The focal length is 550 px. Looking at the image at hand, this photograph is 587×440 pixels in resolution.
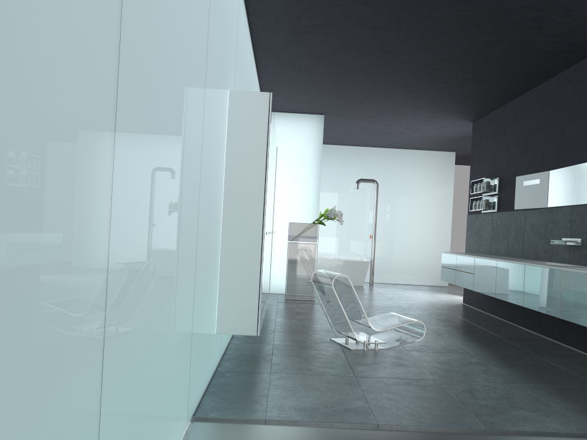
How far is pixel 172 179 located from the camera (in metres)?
2.80

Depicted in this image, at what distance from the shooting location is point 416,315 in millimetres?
9344

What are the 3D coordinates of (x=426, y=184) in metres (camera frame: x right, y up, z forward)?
(3.71, 0.98, 15.44)

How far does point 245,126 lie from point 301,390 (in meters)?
2.37

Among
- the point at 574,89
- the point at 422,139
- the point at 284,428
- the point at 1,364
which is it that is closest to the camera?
the point at 1,364

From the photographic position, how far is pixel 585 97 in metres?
7.19

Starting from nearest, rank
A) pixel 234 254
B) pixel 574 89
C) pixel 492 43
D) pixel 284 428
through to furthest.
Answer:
pixel 284 428 < pixel 234 254 < pixel 492 43 < pixel 574 89

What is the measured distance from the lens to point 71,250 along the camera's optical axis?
1.52m

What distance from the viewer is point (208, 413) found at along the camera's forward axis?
3.92m

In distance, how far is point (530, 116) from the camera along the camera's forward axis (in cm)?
880

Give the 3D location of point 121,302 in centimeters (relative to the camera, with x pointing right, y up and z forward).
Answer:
(-62, -30, 201)

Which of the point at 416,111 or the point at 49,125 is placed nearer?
the point at 49,125

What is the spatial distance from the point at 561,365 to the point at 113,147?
5824mm

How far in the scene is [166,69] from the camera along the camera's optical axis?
2.55 meters

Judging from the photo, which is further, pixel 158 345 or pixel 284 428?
pixel 284 428

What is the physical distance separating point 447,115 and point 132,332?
389 inches

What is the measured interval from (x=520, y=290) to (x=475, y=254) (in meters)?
2.61

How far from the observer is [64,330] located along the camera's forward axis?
149 centimetres

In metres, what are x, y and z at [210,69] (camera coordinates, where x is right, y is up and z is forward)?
(-0.58, 1.05, 3.89)

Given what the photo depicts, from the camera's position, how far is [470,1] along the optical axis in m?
5.74

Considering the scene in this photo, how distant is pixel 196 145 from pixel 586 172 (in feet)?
18.2

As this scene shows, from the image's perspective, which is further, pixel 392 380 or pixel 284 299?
pixel 284 299

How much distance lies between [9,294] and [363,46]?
675 centimetres
